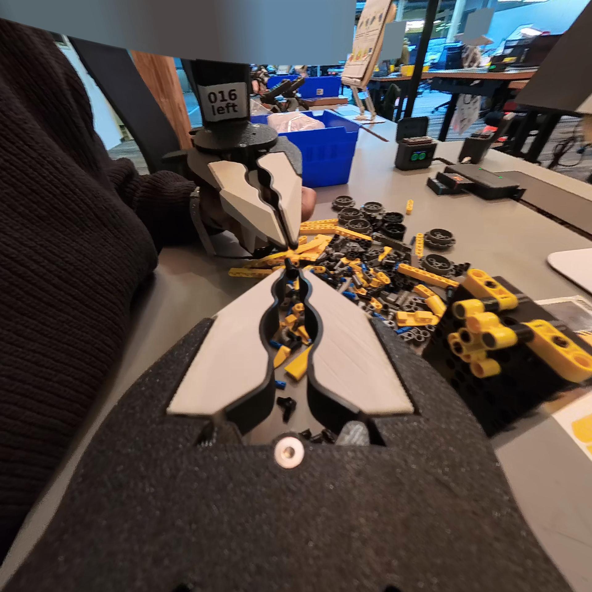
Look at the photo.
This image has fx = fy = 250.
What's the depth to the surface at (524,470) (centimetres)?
Looks like 15.3 centimetres.

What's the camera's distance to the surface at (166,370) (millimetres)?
Depth: 75 millimetres.

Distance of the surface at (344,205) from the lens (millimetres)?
Roughly 421 millimetres from the viewpoint.

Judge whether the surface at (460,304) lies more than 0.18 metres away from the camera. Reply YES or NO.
NO

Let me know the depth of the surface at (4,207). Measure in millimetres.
Roughly 149 millimetres.

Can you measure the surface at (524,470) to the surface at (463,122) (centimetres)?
About 386.0 centimetres.

